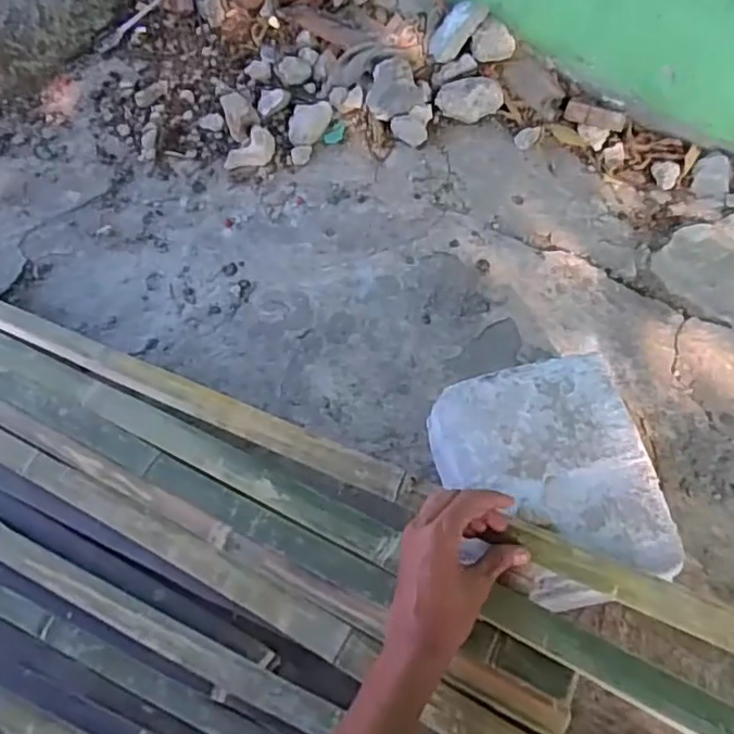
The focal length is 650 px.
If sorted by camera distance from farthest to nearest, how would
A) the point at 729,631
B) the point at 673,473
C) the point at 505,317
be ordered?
the point at 505,317, the point at 673,473, the point at 729,631

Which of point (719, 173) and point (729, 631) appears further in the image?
point (719, 173)

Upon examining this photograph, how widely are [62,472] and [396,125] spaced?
68.3 cm

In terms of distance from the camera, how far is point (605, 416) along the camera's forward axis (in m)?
0.660

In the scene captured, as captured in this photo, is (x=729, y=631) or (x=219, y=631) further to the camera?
(x=219, y=631)

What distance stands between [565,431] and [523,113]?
0.599m

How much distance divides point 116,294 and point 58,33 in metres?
0.566

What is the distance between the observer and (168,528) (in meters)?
0.668

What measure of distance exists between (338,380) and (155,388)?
21.4 cm

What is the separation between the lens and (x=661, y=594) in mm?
558

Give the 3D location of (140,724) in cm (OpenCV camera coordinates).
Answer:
(-19.4, 30.4, 60.0)

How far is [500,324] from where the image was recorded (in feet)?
2.748

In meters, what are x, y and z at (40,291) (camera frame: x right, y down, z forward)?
(-0.454, -0.107, 0.910)

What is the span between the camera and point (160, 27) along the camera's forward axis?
113.2 cm

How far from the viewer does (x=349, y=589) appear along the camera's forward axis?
2.026 feet

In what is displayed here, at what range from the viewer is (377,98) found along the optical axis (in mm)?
1009

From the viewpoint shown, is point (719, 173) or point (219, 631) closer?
point (219, 631)

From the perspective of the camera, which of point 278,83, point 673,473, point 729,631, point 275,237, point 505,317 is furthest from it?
point 278,83

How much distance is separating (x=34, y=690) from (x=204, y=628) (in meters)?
0.155

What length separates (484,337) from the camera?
0.831 m

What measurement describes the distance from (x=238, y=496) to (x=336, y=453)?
0.106 meters

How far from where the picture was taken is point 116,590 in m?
0.651

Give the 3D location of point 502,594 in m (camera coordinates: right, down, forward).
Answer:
(0.117, 0.193, 0.583)
